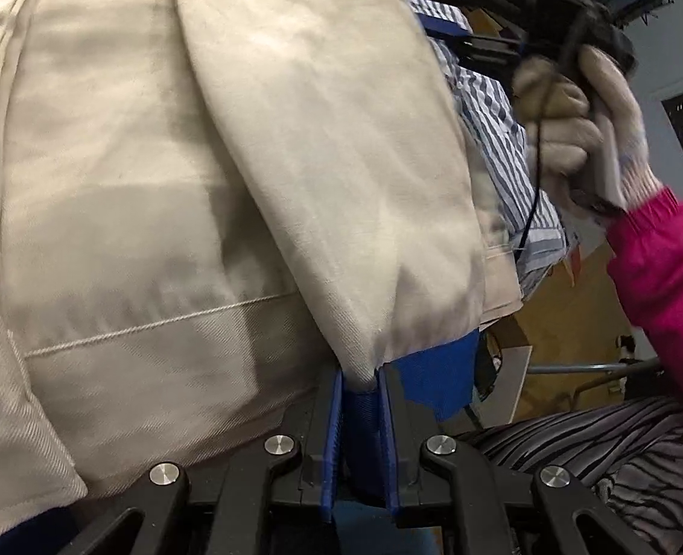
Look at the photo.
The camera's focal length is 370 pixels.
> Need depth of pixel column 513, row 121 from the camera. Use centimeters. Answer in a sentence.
The depth of pixel column 513, row 121 is 39 centimeters.
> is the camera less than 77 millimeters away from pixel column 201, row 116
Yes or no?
no
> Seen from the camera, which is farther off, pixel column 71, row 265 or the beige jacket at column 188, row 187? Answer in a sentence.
Of pixel column 71, row 265 and the beige jacket at column 188, row 187, the more remote from the camera is the beige jacket at column 188, row 187.
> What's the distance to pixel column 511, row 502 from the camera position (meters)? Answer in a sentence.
Along the camera's viewing axis, pixel column 511, row 502 is 0.07 meters out.
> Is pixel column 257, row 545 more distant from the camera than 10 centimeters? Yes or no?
no
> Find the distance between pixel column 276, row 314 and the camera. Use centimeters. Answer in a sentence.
The estimated depth of pixel column 276, row 314 from the camera is 14 centimeters.
